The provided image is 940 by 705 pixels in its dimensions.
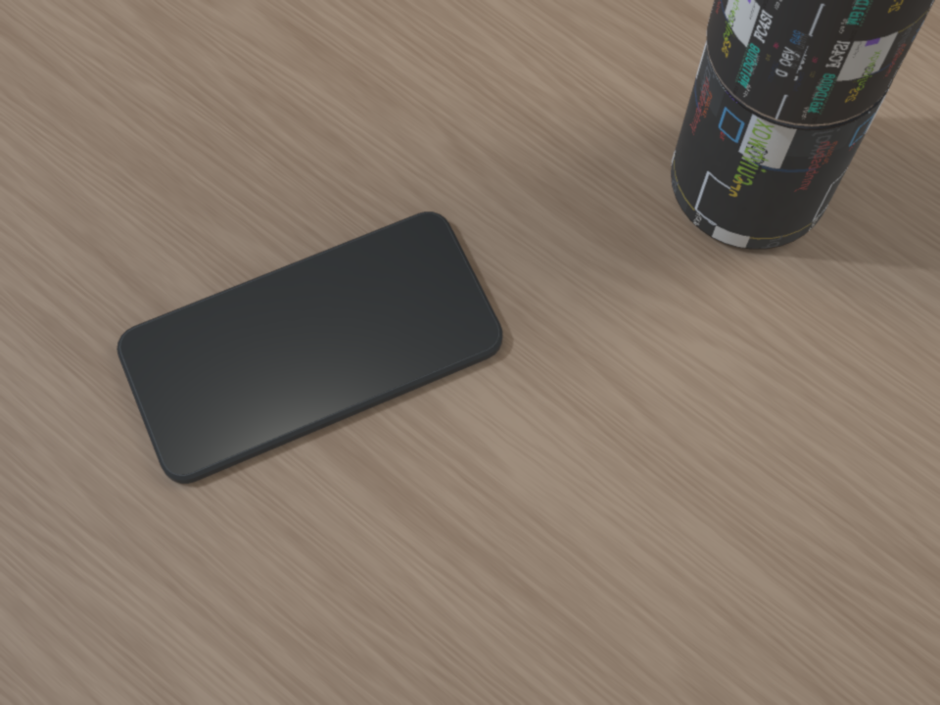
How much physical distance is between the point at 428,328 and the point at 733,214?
0.142 metres

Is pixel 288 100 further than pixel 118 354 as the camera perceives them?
Yes

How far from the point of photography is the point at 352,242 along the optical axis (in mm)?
606

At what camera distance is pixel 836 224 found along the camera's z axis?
0.620m

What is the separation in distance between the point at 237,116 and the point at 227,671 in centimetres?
26.0

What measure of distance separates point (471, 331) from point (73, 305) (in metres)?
0.178

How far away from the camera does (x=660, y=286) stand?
0.608 meters

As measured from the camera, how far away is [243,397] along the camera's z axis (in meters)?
0.577

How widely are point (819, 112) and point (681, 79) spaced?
15.9 centimetres

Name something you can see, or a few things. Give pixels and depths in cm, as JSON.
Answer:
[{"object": "phone", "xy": [306, 346], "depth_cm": 58.6}]

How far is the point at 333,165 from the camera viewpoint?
24.80 inches

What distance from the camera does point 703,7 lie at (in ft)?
2.185

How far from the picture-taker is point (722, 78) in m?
0.513

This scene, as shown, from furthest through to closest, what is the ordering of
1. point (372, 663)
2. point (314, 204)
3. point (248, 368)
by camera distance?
point (314, 204) → point (248, 368) → point (372, 663)

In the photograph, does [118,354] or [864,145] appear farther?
[864,145]

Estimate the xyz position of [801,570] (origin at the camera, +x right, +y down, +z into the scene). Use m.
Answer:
(0.137, 0.090, 0.559)

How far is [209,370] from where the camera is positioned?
0.581 m

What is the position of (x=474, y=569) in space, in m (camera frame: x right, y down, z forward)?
(0.002, 0.090, 0.558)
